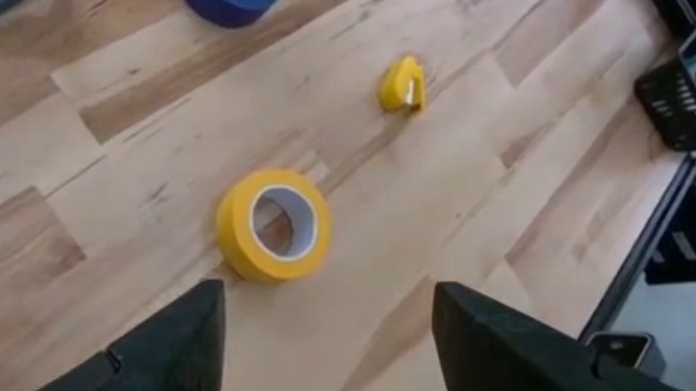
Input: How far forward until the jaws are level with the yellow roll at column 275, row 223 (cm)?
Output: 21.5 centimetres.
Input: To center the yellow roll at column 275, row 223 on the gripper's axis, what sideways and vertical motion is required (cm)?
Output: Left by 1.3 centimetres, down by 6.6 centimetres.
